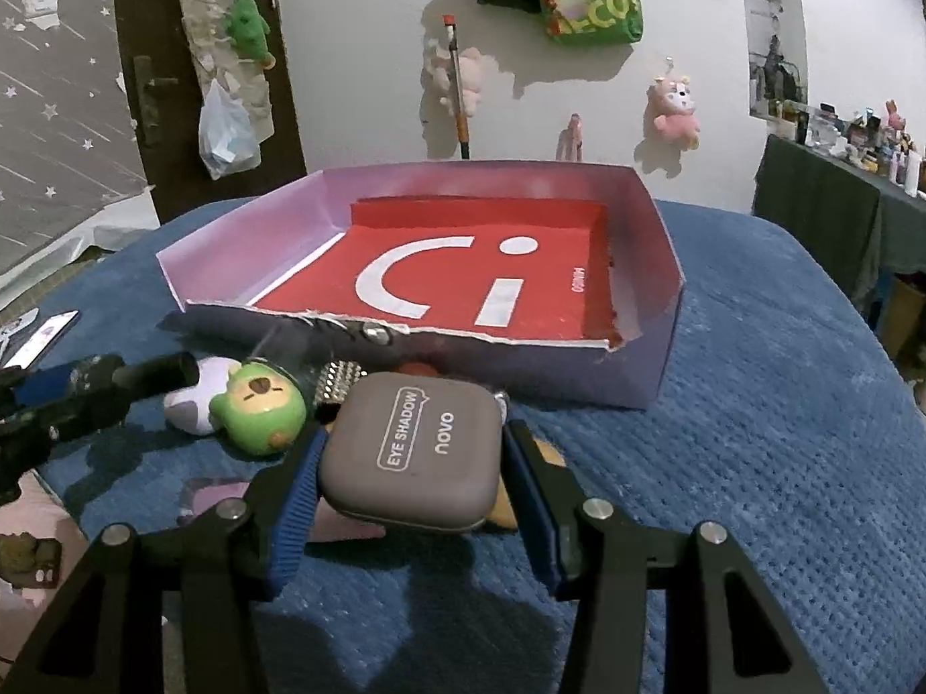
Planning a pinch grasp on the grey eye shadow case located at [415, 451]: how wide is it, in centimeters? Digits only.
4.6
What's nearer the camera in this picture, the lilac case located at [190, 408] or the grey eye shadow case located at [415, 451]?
grey eye shadow case
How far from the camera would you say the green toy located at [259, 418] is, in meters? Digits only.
0.166
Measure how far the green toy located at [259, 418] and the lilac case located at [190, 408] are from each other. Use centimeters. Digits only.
5.3
